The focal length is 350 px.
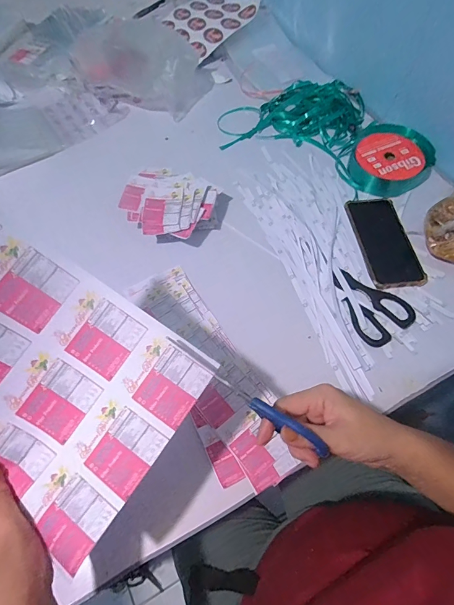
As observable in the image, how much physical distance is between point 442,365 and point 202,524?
1.183 ft

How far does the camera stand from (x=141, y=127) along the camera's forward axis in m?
0.73

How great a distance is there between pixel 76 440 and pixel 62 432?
0.59 inches

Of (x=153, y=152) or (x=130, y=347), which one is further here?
(x=153, y=152)

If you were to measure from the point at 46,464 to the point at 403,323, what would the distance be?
45.5 cm

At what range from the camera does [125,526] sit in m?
0.40

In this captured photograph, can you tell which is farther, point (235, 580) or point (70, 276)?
point (235, 580)

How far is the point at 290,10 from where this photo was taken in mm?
816

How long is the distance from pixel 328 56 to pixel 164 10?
47.9 centimetres

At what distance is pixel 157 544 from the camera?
39.1 centimetres

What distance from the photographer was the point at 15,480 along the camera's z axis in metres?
0.30

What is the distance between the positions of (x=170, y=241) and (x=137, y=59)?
46.8cm

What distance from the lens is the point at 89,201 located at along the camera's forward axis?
24.56 inches

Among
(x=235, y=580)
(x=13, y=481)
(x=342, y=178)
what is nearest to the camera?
(x=13, y=481)

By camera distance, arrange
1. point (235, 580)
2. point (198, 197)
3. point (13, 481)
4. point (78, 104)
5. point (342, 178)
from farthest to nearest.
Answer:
1. point (78, 104)
2. point (342, 178)
3. point (198, 197)
4. point (235, 580)
5. point (13, 481)

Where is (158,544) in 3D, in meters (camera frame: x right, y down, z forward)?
(-0.076, 0.267, 0.391)

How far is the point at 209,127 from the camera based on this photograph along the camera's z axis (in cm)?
71.9

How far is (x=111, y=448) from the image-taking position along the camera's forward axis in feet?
1.00

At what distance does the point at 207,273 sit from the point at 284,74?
55.5 centimetres

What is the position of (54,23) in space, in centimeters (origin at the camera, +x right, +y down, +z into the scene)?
(-45.6, -73.7, 93.4)

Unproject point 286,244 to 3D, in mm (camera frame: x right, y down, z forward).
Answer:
(95, -92, 565)

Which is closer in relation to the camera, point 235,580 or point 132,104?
point 235,580

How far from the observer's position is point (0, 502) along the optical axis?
0.28 meters
